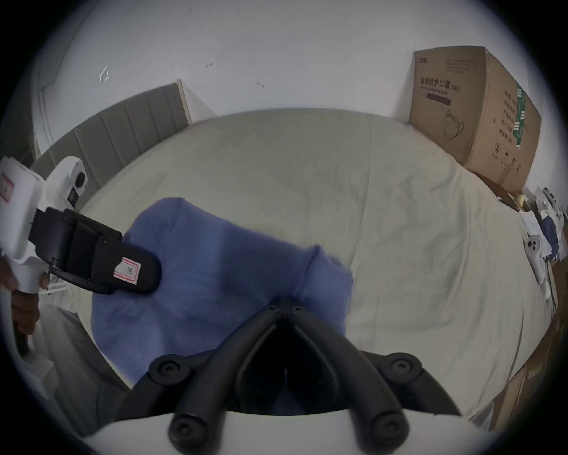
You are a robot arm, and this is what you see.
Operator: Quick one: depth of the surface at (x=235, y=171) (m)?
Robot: ~0.30m.
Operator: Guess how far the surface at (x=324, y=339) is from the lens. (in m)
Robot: ~0.06m.
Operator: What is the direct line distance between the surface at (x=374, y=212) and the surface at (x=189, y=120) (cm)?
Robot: ~137cm.
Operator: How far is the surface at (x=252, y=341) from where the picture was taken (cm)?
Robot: ~6cm.
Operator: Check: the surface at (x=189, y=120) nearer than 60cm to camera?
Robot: No.
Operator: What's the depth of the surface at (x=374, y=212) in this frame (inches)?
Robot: ~8in.
